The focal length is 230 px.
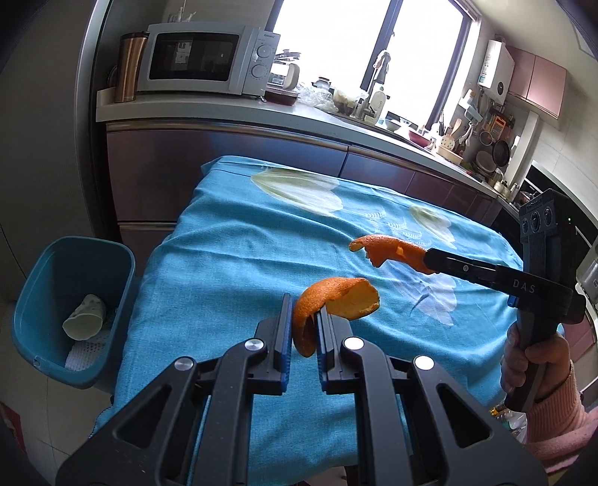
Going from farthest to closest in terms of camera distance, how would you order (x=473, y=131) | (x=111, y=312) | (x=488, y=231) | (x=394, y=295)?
1. (x=473, y=131)
2. (x=488, y=231)
3. (x=111, y=312)
4. (x=394, y=295)

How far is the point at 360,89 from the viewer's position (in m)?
1.013

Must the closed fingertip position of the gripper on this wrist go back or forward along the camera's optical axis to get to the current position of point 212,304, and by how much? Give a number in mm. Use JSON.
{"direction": "forward", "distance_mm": 45}

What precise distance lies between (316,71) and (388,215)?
1095 mm

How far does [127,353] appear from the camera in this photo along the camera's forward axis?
11.7 cm

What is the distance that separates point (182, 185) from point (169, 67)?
42.1cm

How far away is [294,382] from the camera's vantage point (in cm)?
14.6

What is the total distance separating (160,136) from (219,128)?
0.164 m

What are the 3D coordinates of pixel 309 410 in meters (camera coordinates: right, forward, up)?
(0.005, 0.131, -0.120)

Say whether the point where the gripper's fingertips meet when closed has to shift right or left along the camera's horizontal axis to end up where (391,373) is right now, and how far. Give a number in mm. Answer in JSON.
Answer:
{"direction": "right", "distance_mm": 32}

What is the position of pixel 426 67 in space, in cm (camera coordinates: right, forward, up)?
(92.7, 115.2, 129.4)

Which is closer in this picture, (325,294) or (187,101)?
(325,294)

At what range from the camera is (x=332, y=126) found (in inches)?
24.26

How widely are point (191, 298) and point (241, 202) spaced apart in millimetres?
152

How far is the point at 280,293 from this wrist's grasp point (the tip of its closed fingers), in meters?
0.073

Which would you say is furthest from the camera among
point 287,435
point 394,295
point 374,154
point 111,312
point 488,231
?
point 374,154

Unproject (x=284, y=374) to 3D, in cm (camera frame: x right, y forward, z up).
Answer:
(-0.6, 7.1, -4.6)

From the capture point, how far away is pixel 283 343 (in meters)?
0.082

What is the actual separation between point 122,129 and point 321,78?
39.48 inches

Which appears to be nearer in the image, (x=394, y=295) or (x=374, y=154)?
(x=394, y=295)

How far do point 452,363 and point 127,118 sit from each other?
0.784 m

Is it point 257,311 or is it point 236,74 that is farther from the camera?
point 236,74

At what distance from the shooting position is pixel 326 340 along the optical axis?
8.4cm

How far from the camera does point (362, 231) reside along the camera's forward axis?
1.080 ft

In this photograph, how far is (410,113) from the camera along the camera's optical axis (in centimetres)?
139.7

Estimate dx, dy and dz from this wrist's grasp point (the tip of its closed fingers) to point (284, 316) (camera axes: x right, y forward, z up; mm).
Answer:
(-7, -31, 1)

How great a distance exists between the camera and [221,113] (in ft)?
1.623
